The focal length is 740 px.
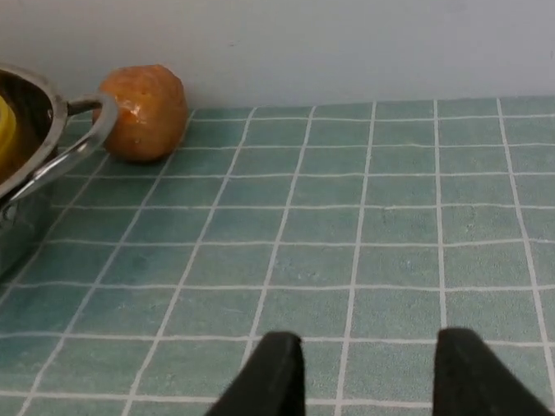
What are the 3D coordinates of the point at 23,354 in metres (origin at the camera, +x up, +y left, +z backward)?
(-0.072, 0.125, -0.384)

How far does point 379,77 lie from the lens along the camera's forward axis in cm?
56.0

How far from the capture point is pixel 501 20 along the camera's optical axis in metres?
0.52

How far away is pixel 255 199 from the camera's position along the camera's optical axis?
1.563 ft

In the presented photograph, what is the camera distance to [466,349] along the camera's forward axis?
0.10 metres

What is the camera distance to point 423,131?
20.50 inches

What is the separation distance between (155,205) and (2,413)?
169mm

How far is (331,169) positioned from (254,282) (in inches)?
4.72

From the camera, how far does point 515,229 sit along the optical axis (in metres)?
0.41

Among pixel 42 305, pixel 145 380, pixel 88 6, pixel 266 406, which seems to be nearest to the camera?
pixel 266 406

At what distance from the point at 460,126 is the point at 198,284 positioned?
22.8 centimetres

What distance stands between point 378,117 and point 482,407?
47.1 cm

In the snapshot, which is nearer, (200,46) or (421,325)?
(421,325)

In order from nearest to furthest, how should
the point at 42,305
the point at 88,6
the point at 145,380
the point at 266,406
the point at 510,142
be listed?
the point at 266,406, the point at 145,380, the point at 42,305, the point at 510,142, the point at 88,6

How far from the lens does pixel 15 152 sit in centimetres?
43.4

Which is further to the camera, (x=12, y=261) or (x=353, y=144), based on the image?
(x=353, y=144)

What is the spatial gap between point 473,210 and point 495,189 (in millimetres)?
27

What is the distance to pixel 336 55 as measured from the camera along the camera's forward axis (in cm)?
55.6

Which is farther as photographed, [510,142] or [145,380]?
[510,142]

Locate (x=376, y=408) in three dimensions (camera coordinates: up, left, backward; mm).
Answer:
(-86, -43, -321)

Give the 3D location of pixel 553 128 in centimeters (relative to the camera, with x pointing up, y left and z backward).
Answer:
(5.5, -19.0, -49.9)

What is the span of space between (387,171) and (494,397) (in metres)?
0.40

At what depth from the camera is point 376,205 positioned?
45.1cm
